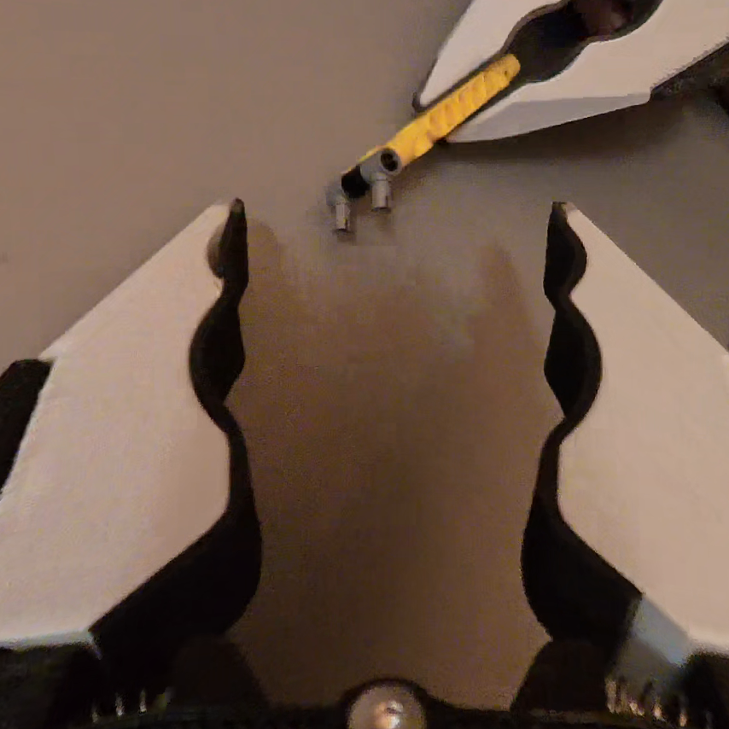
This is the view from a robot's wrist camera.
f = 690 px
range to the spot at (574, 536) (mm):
72
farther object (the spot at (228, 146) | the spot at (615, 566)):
spot at (228, 146)
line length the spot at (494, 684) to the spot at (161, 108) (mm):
172
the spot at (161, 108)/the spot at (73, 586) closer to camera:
spot at (73, 586)
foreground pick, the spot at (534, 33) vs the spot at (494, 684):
spot at (494, 684)
